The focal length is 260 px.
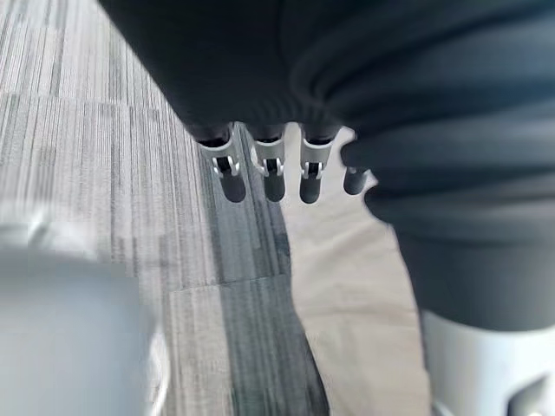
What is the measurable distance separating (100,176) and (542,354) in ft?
1.828

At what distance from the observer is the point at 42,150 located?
1.401 ft

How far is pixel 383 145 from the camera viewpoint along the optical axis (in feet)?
0.197

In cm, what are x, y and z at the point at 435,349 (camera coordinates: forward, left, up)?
(7.5, -4.3, -3.8)

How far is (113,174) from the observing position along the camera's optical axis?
46.5 centimetres

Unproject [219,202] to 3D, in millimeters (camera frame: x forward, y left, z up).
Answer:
(538, 134, 30)

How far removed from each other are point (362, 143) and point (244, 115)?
4.6 centimetres

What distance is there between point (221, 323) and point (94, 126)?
1.385 ft

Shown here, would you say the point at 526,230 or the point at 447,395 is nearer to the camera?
the point at 526,230

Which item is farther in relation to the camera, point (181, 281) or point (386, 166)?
point (181, 281)

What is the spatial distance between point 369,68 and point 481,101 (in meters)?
0.022

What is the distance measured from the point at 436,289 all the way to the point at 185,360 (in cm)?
45.2

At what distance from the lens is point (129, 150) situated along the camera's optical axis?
1.617 feet

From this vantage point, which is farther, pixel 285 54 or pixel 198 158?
pixel 198 158

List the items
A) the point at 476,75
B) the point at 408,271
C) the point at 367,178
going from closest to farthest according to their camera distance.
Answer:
the point at 476,75 → the point at 408,271 → the point at 367,178

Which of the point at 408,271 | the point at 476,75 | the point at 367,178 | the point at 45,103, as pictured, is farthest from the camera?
the point at 45,103

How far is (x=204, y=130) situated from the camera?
112 millimetres

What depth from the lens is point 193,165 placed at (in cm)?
54.0

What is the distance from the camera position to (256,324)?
48.4cm

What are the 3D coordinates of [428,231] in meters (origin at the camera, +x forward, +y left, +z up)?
(0.063, -0.034, -0.004)

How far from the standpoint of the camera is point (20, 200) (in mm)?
389

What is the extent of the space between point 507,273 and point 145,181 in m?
0.534

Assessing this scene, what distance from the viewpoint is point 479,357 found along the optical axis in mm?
67
